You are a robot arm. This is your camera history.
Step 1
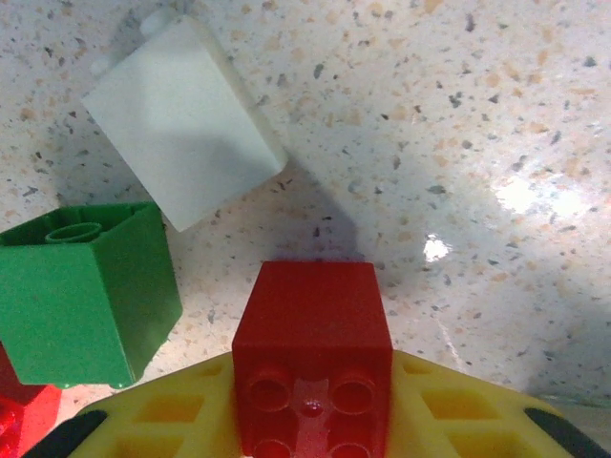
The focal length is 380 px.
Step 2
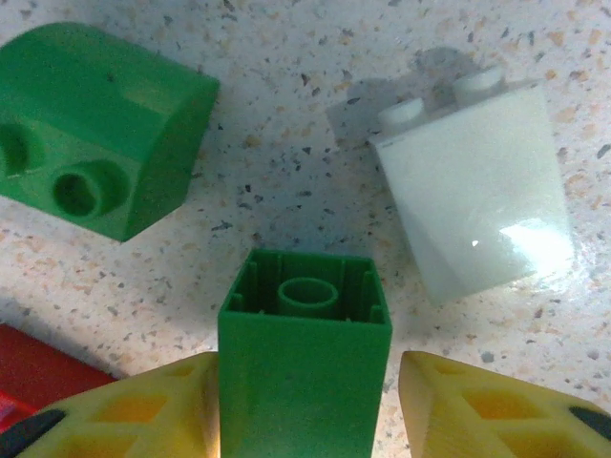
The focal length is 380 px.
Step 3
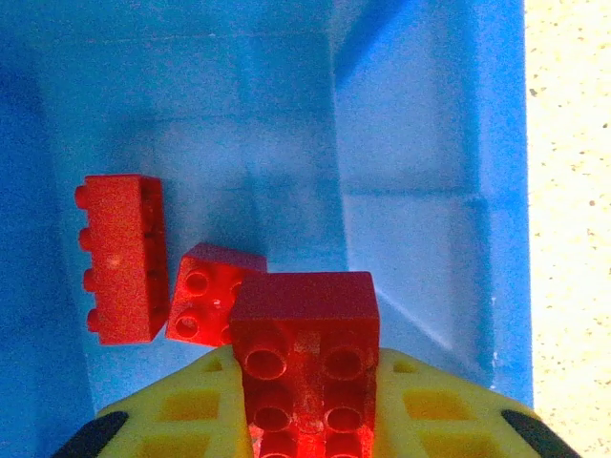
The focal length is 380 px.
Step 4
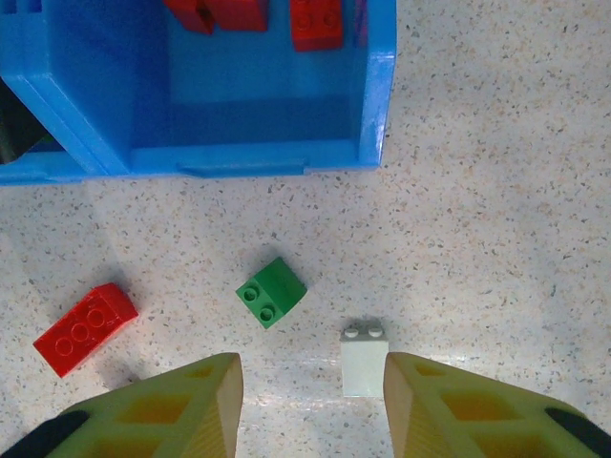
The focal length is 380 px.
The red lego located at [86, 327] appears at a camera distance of 10 in.
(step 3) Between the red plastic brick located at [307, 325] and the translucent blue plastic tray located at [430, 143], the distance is 2 in.
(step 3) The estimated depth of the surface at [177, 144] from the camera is 6 in.
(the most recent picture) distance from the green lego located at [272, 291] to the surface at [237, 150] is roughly 4 in
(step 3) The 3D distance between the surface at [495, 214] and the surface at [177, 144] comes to 5 in.
